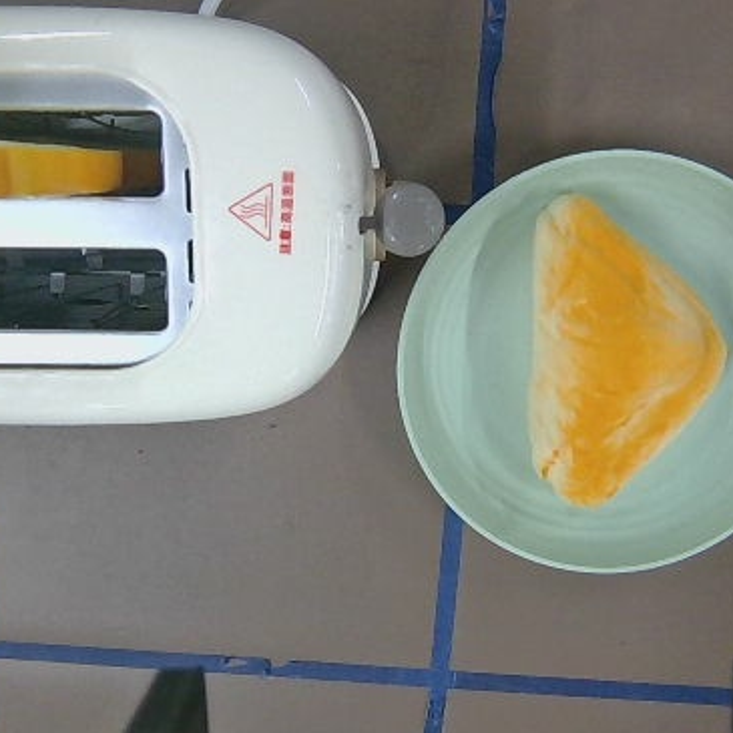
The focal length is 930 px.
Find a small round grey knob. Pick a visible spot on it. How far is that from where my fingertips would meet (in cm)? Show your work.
Where the fingertips would meet: at (464, 687), depth ≈ 16.0 cm
Small round grey knob: at (410, 221), depth ≈ 30.8 cm
Forward = object depth − fingertip depth = 30.8 − 16.0 = 14.8 cm
Right of the fingertips ≈ -0.7 cm
Down from the fingertips ≈ -10.0 cm
Total distance = √(forward² + right² + down²) = √(14.8² + (-0.7)² + (-10.0)²) = 17.9 cm
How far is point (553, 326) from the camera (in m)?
0.410
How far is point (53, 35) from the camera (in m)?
0.275
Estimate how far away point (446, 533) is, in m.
0.468
